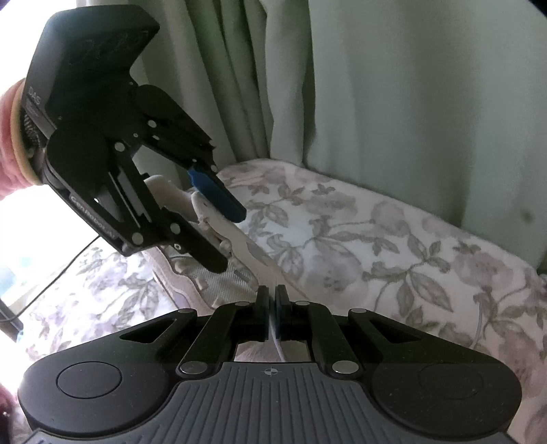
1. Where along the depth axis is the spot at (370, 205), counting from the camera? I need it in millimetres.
319
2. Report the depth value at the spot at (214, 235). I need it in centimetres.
18.0
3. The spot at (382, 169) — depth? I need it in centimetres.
31.1
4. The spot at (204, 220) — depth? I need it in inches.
7.1
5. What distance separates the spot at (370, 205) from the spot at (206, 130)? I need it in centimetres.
31.1
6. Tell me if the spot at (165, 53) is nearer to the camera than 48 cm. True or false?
true
